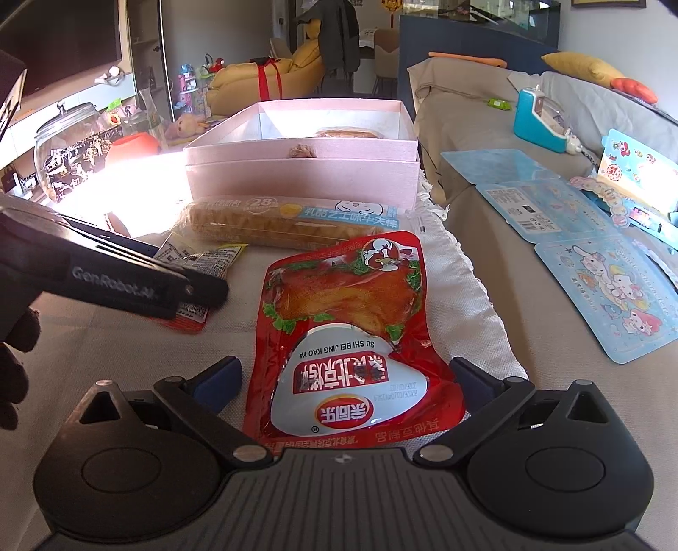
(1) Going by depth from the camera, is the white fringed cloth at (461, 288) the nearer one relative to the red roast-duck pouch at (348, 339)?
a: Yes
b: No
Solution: b: No
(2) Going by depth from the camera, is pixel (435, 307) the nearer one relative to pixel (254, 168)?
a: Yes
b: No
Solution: a: Yes
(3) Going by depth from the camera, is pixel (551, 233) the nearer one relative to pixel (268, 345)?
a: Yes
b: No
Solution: b: No
